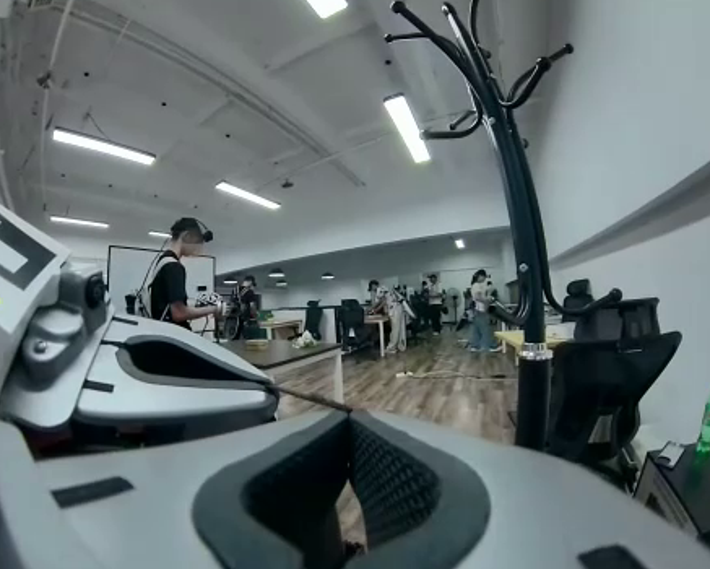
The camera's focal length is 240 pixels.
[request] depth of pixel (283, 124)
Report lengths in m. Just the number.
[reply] 2.757
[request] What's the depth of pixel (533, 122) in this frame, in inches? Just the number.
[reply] 85.9
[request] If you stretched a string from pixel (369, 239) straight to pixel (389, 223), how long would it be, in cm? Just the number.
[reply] 45.8
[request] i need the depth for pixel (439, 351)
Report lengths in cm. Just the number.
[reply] 441.2
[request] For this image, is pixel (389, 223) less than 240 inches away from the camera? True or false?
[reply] true
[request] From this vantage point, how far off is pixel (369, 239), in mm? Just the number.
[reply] 4422
